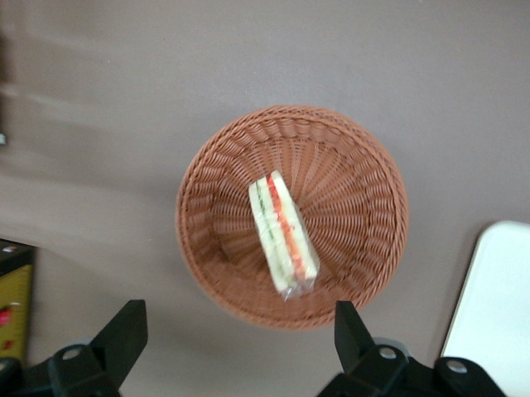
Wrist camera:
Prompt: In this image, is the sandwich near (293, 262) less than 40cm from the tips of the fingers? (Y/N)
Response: Y.

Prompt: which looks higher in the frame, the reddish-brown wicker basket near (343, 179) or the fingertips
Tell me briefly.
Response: In the frame, the reddish-brown wicker basket near (343, 179) appears higher than the fingertips.

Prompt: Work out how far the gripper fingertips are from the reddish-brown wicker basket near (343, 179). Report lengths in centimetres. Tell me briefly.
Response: Something like 30.4cm.

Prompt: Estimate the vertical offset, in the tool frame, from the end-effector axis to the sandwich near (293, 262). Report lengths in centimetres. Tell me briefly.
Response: It's 4.3cm down in the gripper's frame.

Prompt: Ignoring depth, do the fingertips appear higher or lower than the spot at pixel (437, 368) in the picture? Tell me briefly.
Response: The fingertips are higher in the picture.

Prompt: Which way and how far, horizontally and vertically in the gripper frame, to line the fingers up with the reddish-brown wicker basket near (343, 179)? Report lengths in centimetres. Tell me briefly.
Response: You'd move 11.6cm right and 3.8cm up.

